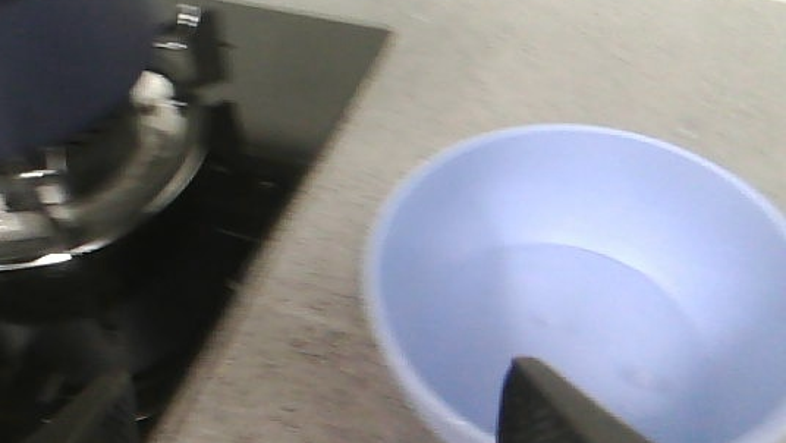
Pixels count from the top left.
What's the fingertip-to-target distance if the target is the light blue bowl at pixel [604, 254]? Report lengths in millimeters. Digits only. 234
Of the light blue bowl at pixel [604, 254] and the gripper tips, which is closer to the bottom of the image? the gripper tips
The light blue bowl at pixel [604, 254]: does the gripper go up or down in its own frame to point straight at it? down
